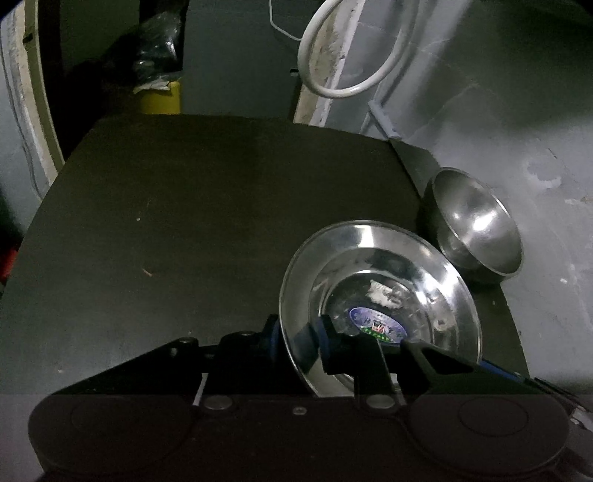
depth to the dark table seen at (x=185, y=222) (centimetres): 20.8
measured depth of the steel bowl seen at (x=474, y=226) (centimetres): 25.3
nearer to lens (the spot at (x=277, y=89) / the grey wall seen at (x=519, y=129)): grey wall seen at (x=519, y=129)
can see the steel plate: yes
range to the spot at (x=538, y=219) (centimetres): 20.8
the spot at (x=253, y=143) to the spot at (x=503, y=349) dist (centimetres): 34.2
